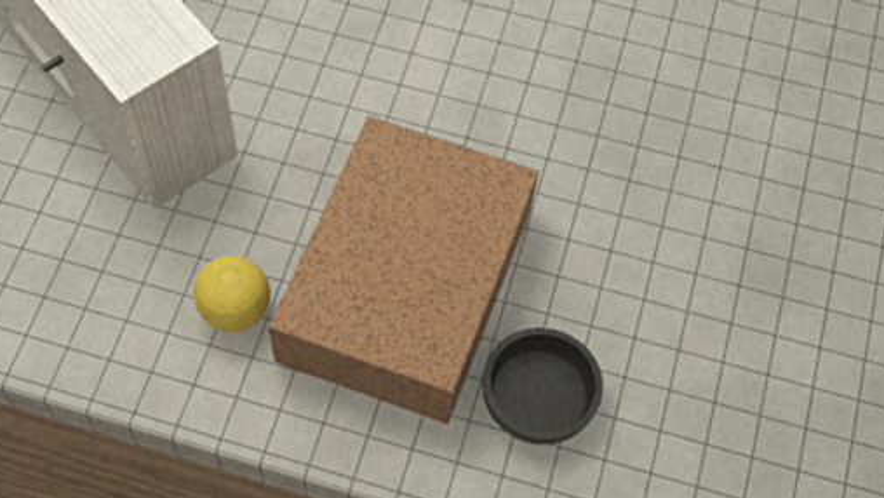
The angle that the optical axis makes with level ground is 61 degrees.
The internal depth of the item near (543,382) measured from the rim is 1.6 cm.
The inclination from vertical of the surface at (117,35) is 90 degrees.
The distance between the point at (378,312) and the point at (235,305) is 7.3 cm.
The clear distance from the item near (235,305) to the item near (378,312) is 1.1 cm.
